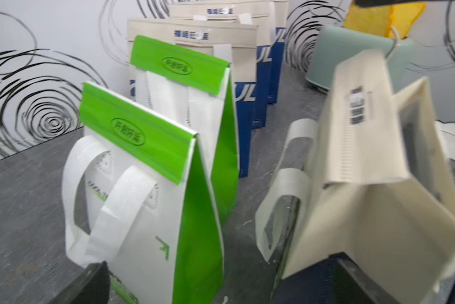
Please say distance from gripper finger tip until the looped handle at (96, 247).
The fingertips are 0.143 m from the looped handle at (96, 247).

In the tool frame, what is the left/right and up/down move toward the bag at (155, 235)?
The alignment correction needed for the bag at (155, 235) in the gripper's own frame is 0.049 m to the left and 0.060 m down.

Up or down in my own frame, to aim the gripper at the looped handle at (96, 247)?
For pointing at the looped handle at (96, 247), the required vertical shift in the gripper frame is down.

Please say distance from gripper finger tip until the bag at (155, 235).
The fingertips are 0.106 m from the bag at (155, 235).

